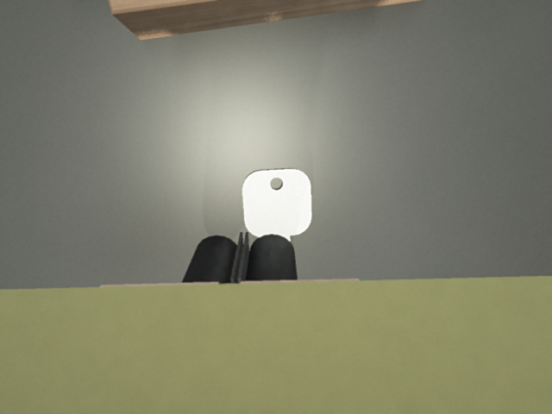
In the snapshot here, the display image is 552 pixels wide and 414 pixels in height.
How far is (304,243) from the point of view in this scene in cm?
11.0

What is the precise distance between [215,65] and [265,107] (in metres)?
0.018

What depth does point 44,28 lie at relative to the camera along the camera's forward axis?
90 millimetres

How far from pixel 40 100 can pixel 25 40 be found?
0.049 ft

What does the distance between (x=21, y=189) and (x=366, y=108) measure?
0.333 ft

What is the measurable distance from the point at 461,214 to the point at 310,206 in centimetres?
5.1

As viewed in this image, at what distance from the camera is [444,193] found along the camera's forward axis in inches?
4.36

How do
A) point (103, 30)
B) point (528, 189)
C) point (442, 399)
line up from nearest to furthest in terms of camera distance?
point (442, 399) → point (103, 30) → point (528, 189)

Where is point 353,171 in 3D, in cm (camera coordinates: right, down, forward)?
(2.4, -1.1, 10.6)

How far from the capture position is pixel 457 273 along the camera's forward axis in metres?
0.118

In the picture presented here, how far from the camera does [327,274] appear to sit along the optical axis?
0.370 ft

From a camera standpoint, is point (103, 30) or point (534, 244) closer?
point (103, 30)

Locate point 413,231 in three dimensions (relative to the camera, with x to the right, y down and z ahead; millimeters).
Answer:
(45, 8, 113)

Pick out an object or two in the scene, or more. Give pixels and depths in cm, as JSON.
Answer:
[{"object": "key", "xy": [278, 203], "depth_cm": 10.2}]

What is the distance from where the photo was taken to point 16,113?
9.3cm

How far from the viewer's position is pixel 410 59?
0.330ft

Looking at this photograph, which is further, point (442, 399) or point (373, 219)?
point (373, 219)

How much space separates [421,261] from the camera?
115 mm
